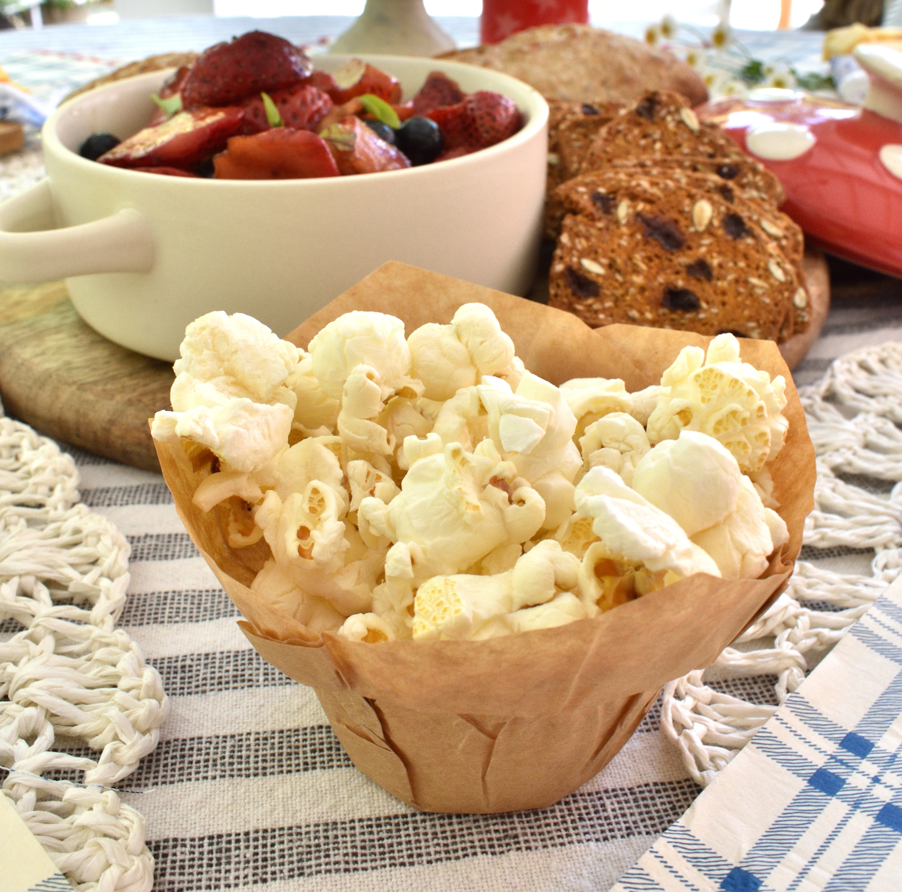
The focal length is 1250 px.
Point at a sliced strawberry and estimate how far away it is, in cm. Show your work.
Location: (179, 140)
Edges: (101, 163), (242, 120)
Span in pixels = sqrt((242 - 101)^2 + (163 - 120)^2) = 147 px
Actual span: about 4.3 cm
Distance = focal length * actual span / span in pixels = 1250 * 4.3 / 147 = 36.6 cm
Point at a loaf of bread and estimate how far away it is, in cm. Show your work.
Location: (586, 64)
Edges: (444, 55), (704, 82)
Span in pixels = sqrt((704 - 444)^2 + (82 - 55)^2) = 261 px
Actual span: about 10.6 cm
Distance = focal length * actual span / span in pixels = 1250 * 10.6 / 261 = 50.8 cm
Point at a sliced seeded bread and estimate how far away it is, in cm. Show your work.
Location: (668, 260)
Edges: (562, 232), (802, 294)
Span in pixels = sqrt((802 - 562)^2 + (294 - 232)^2) = 248 px
Actual span: about 7.8 cm
Distance = focal length * actual span / span in pixels = 1250 * 7.8 / 248 = 39.3 cm
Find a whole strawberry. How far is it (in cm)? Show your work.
Location: (243, 70)
Edges: (181, 87), (303, 53)
Span in pixels = sqrt((303 - 181)^2 + (87 - 53)^2) = 127 px
Actual span: about 3.8 cm
Distance = focal length * actual span / span in pixels = 1250 * 3.8 / 127 = 37.4 cm
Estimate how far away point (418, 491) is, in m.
0.25
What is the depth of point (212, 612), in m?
0.31
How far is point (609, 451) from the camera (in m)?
0.27
